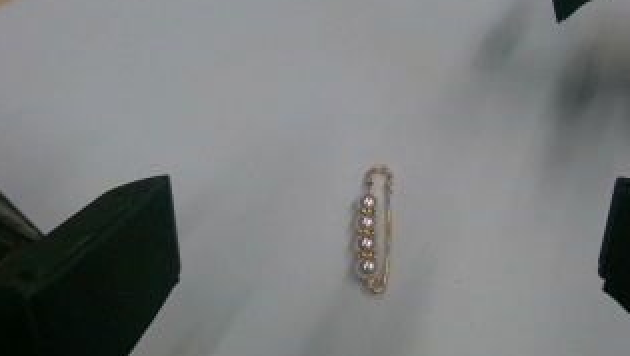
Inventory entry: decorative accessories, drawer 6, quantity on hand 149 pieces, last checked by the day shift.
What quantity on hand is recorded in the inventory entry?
149 pieces
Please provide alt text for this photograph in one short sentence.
A gold-toned safety pin decorated with pearl-like beads lies on a pale surface between dark gripper fingers.
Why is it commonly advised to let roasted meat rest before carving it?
Resting helps the meat retain its juices when it is carved.
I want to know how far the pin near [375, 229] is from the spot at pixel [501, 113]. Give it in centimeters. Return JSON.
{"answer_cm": 13}
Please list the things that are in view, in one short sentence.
The view contains a beaded safety pin, a pale surface and dark gripper parts at the edges.
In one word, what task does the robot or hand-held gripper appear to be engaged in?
Grasping
